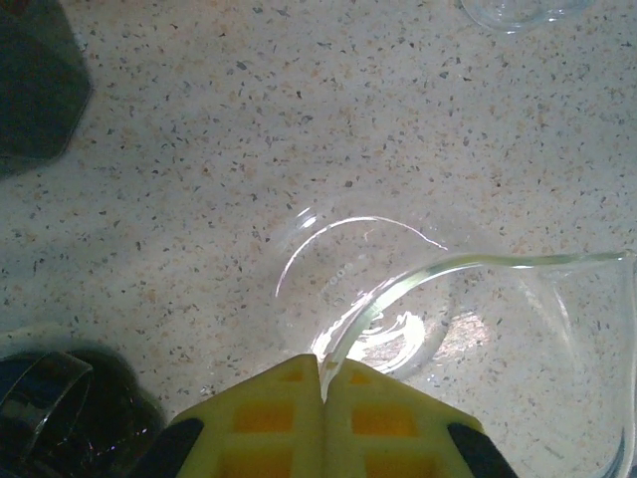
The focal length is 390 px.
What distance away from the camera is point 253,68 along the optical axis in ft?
0.59

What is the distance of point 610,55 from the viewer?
0.20 m

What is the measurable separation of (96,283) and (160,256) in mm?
33

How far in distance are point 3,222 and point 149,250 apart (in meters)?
0.07

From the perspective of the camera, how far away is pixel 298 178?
186mm

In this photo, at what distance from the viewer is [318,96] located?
0.18 m

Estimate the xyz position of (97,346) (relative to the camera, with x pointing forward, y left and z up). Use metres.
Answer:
(0.185, 0.107, -0.052)

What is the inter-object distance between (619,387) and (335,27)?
242 mm

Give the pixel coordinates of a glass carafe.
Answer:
(369,290)

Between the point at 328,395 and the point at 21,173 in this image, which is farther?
the point at 21,173

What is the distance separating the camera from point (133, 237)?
7.16 inches

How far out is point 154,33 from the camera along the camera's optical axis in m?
0.17

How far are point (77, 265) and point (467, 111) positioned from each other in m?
0.20

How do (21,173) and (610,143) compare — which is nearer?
(21,173)

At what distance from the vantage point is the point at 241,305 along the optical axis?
0.19 metres

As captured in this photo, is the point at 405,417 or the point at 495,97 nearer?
the point at 405,417

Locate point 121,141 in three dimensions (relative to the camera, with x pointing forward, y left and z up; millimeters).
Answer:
(177, 91, 45)

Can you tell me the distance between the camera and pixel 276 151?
0.604 ft
